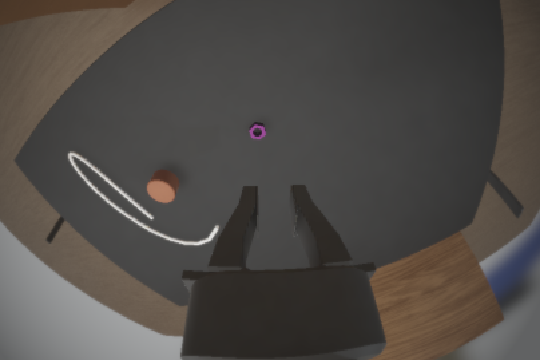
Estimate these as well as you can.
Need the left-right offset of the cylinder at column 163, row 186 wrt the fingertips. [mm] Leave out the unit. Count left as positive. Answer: +128
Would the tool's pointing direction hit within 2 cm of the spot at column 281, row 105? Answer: No
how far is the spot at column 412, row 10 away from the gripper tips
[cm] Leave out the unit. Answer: 23.8
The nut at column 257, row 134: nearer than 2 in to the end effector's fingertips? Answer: No
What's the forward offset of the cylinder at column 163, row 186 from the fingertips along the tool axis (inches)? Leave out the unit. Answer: 3.5
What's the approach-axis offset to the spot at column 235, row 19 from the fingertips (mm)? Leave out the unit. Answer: 108
